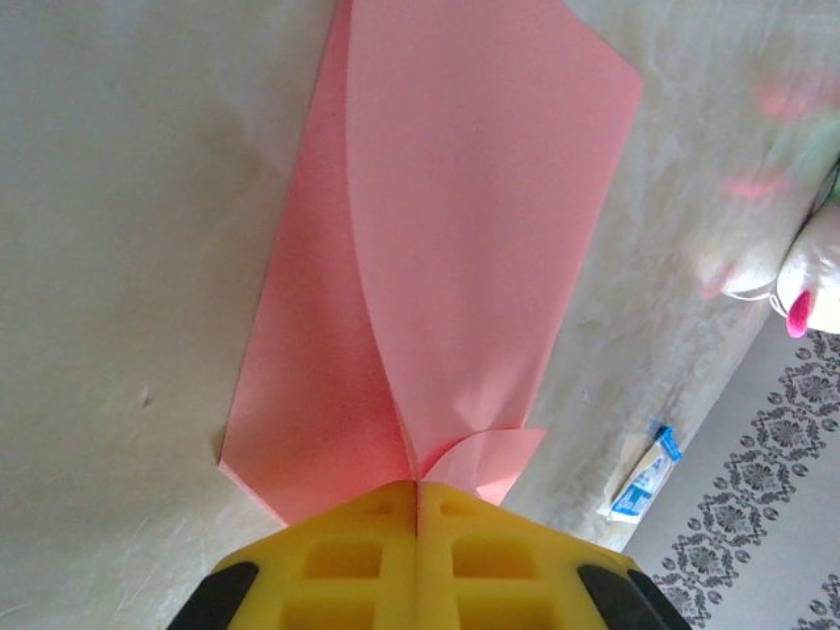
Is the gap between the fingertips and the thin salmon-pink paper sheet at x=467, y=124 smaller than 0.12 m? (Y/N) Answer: Y
